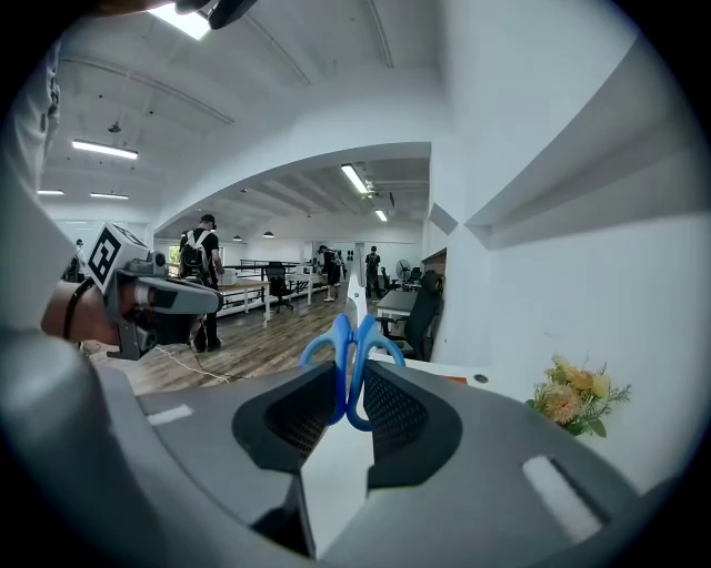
Check: the surface at <462, 181> nearer than 2 ft to camera? Write 1 for yes and 0 for no.
0
What's the depth of the surface at <332, 230> in this frame in feet?
approx. 16.8 ft
The surface at <341, 328> or the surface at <423, 300>, farther from camera?
the surface at <423, 300>
Of the surface at <344, 331> and the surface at <394, 285>, which lies nearer to the camera?
the surface at <344, 331>
Please tell me the depth of the surface at <398, 234> as seen from the camera. Give it in feet.
approx. 17.0 ft
